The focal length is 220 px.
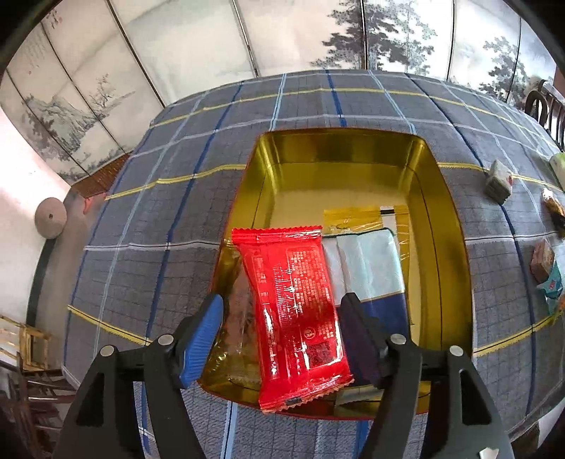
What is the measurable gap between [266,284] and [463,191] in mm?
247

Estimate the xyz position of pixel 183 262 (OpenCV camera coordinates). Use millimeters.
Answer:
(-102, 23, 208)

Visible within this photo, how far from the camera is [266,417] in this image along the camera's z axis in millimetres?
127

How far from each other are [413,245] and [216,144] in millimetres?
296

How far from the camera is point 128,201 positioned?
0.946 ft

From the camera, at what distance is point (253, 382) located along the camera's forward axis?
0.382 ft

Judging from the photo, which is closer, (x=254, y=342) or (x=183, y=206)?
(x=254, y=342)

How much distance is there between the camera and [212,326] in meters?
0.093

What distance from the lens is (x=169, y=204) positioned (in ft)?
0.843

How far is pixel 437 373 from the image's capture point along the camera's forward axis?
55 mm

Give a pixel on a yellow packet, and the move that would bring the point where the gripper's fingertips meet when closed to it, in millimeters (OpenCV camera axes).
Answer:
(356, 219), offset (62, -52, 40)

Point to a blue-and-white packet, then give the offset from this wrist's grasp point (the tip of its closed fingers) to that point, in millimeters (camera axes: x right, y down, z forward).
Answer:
(370, 268), offset (59, -16, 5)

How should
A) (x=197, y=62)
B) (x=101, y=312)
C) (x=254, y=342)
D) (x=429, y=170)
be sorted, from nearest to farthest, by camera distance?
(x=254, y=342) < (x=429, y=170) < (x=101, y=312) < (x=197, y=62)

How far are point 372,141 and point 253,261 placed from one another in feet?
0.567

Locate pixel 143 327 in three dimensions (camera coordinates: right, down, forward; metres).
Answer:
(-0.145, 0.092, 0.181)

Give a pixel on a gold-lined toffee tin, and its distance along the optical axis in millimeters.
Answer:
(440, 225), 153 millimeters

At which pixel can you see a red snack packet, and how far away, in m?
[293, 307], 0.119 m

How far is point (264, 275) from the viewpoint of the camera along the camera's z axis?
0.120m

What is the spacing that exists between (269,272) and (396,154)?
0.188m

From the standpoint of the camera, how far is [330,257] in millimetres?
144

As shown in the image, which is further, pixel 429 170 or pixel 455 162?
pixel 455 162
